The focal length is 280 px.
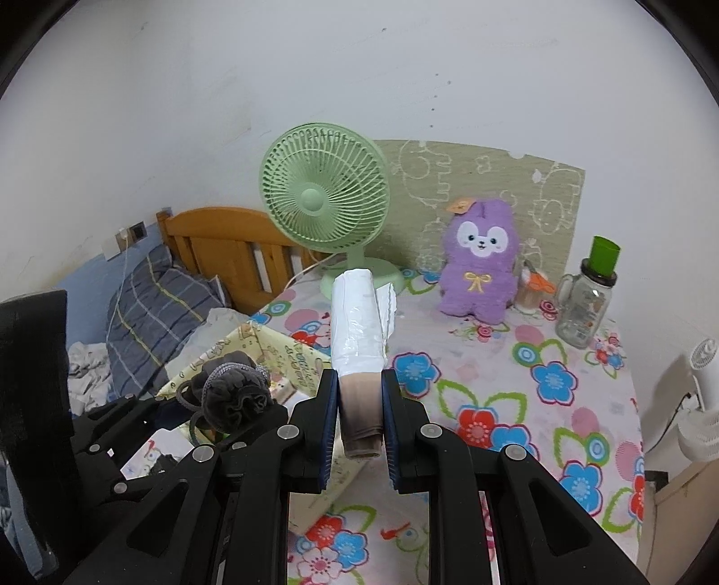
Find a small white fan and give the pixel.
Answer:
(705, 403)

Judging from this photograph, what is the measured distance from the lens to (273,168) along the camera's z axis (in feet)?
1.209

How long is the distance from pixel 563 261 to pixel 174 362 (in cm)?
87.5

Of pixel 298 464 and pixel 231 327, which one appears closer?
pixel 298 464

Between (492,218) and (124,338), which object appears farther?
(124,338)

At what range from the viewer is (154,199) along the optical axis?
103.2cm

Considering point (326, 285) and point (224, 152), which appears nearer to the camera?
point (326, 285)

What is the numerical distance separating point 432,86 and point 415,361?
0.492m

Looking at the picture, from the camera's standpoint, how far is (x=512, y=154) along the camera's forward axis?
1.263 feet

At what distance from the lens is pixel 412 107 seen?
421 mm

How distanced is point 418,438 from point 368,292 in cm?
8.4

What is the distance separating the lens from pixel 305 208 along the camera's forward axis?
381mm

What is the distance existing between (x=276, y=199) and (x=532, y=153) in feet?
1.486

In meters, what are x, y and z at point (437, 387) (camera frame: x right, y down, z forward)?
(0.106, 0.105, 0.349)

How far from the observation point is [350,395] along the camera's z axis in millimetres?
113

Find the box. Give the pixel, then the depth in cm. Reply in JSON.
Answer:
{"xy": [252, 347], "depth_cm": 33.4}

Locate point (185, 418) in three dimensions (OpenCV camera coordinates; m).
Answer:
(-0.113, 0.072, 0.146)

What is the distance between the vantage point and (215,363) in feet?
0.513

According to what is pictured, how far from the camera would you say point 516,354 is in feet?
1.246

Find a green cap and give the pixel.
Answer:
(604, 257)
